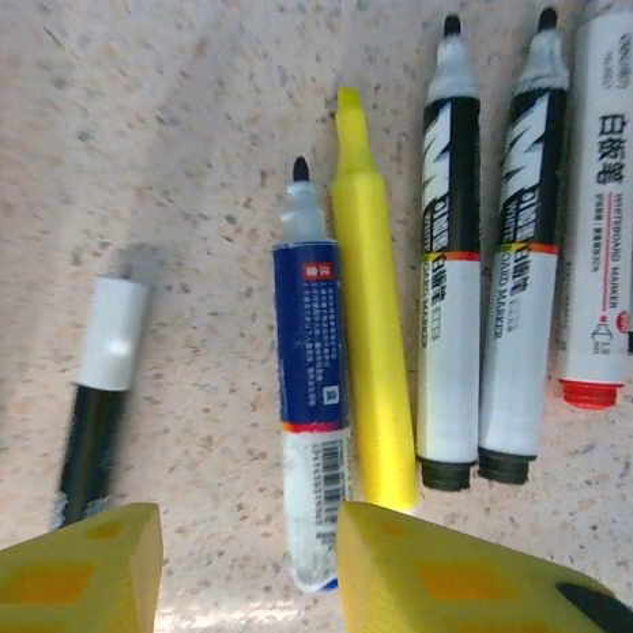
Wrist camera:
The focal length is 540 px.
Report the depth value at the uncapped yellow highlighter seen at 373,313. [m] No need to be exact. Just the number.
0.14
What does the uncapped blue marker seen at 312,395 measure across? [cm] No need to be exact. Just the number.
2
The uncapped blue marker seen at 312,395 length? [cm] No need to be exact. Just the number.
12
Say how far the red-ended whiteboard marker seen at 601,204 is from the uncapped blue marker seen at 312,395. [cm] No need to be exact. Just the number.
9
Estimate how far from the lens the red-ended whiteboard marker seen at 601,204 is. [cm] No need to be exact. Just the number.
14
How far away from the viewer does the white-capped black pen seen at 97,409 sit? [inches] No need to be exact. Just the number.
6
